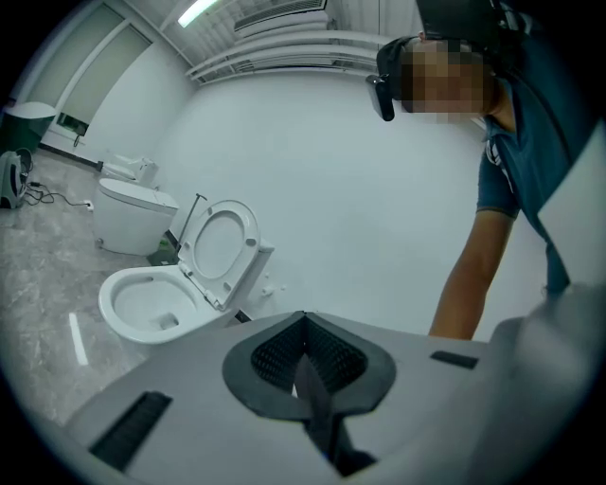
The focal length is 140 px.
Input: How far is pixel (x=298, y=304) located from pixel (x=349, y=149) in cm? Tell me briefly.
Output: A straight line from pixel (x=298, y=304) to pixel (x=349, y=149) would be 119.7cm long.
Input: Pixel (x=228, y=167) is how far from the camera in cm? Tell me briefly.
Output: In camera coordinates, pixel (x=228, y=167) has a depth of 122.3cm.
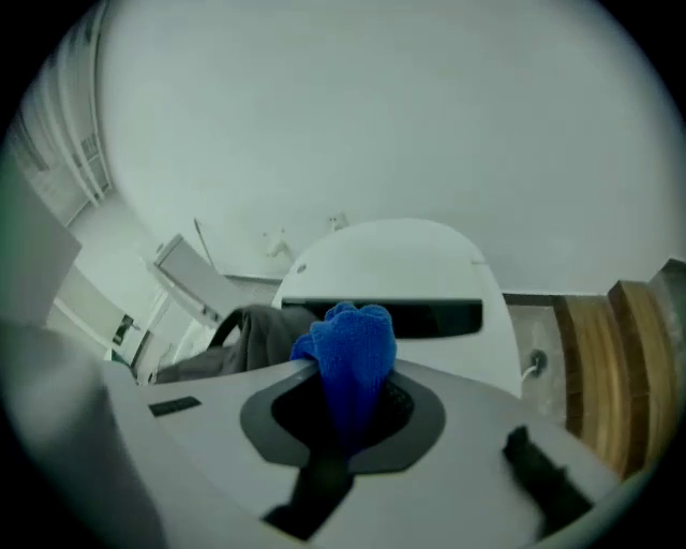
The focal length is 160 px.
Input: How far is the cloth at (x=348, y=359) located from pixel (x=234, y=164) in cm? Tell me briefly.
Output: A straight line from the cloth at (x=348, y=359) to pixel (x=234, y=164) would be 76.2cm long.
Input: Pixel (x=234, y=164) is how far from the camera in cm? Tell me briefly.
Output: In camera coordinates, pixel (x=234, y=164) has a depth of 47.8cm.
